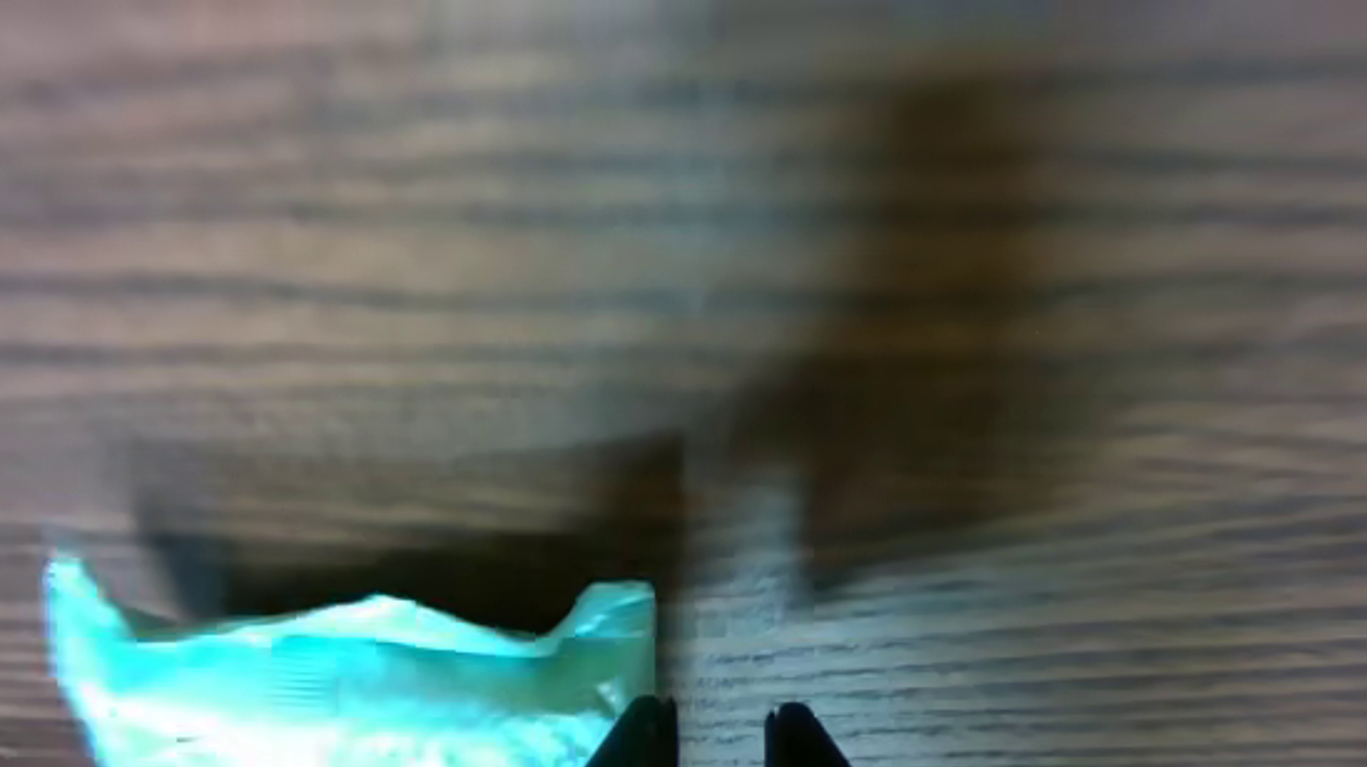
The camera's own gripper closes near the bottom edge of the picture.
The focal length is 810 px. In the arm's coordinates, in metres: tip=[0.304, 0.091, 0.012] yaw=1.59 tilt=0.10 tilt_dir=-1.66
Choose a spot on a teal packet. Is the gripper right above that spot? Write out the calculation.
Teal packet: at (305, 750)
Spot straight below the gripper: (741, 639)
Offset right in the image ≈ -0.048 m
Offset up in the image ≈ 0.001 m
Image right, in the arm's axes = (cos(yaw), sin(yaw)) = (cos(1.59), sin(1.59)) = (-0.019, 1.000)
Image up, in the arm's axes = (-sin(yaw), cos(yaw)) = (-1.000, -0.019)
Move = offset right × image right + offset up × image up = -0.048 × (-0.019, 1.000) + 0.001 × (-1.000, -0.019) = (0.000, -0.048) m
Target = tip + move = (0.304, 0.091) + (0.000, -0.048) = (0.304, 0.043) m
Distance to move = √(0.000² + (-0.048)²) = 0.048 m
Lined up (within 0.02 m)? 0.048 ≥ 0.02, so no
